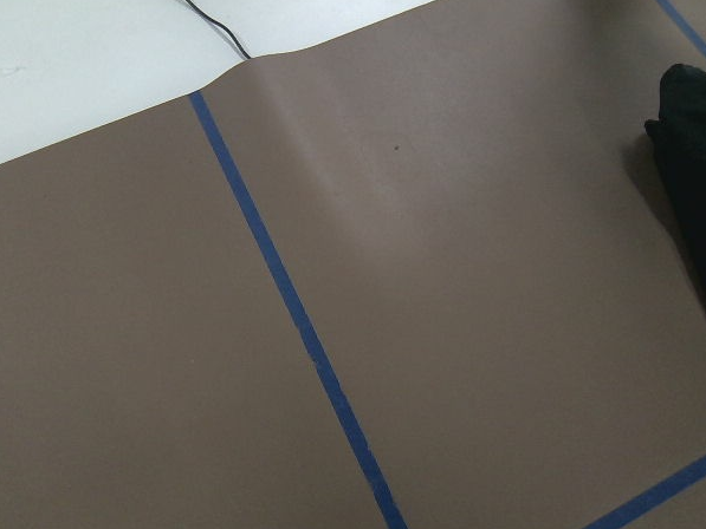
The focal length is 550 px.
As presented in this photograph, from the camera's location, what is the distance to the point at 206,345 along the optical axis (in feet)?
1.19

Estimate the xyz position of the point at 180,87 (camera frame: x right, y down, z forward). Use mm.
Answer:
(-176, -180, 561)

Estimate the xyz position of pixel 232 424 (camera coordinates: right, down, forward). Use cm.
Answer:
(-7.5, 10.0, 34.4)

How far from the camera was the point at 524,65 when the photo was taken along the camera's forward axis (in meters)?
0.45

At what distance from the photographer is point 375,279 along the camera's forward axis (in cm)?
37.8

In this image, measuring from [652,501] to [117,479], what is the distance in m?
0.32

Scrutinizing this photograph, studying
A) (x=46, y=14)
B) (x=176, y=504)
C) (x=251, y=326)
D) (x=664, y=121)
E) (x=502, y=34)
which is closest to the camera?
(x=176, y=504)

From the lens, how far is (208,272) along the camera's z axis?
0.38 metres

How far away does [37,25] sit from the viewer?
59.0 centimetres

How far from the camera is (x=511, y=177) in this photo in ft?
1.34

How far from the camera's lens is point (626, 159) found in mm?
413

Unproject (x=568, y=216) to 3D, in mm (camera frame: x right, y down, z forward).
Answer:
(155, -35, 395)

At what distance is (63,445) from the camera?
1.111ft

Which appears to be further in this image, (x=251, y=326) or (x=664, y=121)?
(x=664, y=121)

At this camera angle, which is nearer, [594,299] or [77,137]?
[594,299]

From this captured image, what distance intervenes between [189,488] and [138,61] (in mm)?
440

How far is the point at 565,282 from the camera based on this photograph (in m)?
0.38

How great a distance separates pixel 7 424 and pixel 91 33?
1.408ft

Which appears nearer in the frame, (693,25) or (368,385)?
(368,385)

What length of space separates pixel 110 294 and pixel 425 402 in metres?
0.22

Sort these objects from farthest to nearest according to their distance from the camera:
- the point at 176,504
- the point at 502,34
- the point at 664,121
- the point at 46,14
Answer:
the point at 46,14, the point at 502,34, the point at 664,121, the point at 176,504

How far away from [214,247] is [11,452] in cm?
17.7

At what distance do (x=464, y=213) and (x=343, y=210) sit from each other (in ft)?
0.29
